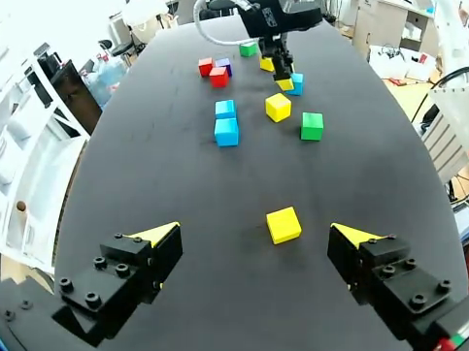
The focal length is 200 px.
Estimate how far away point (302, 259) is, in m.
0.205
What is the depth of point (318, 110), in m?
0.341
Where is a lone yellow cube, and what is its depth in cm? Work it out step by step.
Location: (284, 224)
Opposite edges: (269, 230), (299, 220)
Size in pixels = √((299 - 269)² + (230 - 220)²) = 32 px
Real size ≈ 3.3 cm
Distance = focal length · real size / size in pixels = 200 · 3.3 / 32 = 20.6 cm
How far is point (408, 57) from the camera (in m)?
1.480
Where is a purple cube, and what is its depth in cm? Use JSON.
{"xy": [222, 64], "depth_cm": 40.2}
